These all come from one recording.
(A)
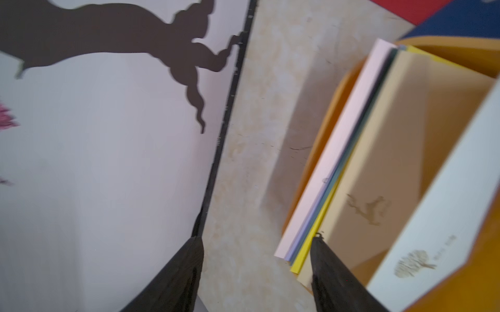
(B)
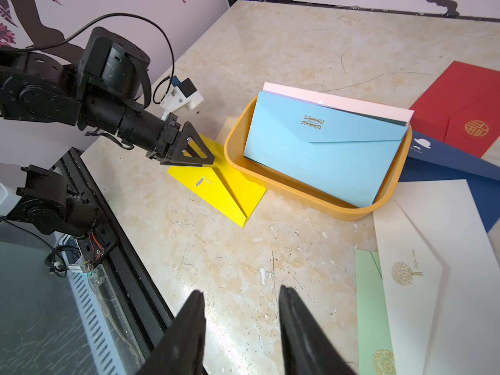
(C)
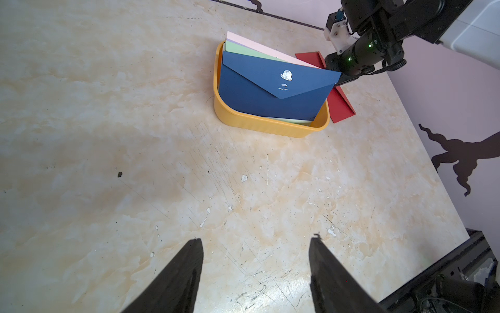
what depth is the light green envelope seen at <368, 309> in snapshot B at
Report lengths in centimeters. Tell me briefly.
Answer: That's 26.4 cm.
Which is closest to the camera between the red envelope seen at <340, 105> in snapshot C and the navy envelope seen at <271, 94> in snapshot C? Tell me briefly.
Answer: The navy envelope sits closer.
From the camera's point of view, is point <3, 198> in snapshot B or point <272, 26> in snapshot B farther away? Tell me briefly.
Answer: The more distant is point <272, 26> in snapshot B.
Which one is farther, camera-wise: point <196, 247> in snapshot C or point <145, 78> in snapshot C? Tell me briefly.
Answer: The more distant is point <145, 78> in snapshot C.
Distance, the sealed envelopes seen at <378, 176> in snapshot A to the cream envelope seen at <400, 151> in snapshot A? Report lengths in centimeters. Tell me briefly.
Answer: Around 2.2 cm, point to point.
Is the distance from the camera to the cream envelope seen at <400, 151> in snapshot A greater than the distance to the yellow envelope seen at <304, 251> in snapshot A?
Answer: No.
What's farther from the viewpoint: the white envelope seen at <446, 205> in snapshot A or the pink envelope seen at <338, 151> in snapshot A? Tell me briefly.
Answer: The pink envelope is further away.
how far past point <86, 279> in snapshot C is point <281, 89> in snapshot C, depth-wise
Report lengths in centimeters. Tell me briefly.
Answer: Something like 10.2 cm.
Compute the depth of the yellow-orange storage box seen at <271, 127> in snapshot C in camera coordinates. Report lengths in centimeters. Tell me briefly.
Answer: Approximately 33.6 cm.
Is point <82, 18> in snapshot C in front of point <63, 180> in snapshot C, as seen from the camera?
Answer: No.
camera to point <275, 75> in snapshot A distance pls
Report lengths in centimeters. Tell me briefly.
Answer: Close to 27.0 cm.
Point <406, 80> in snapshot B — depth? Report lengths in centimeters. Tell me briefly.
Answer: It's about 38.1 cm away.
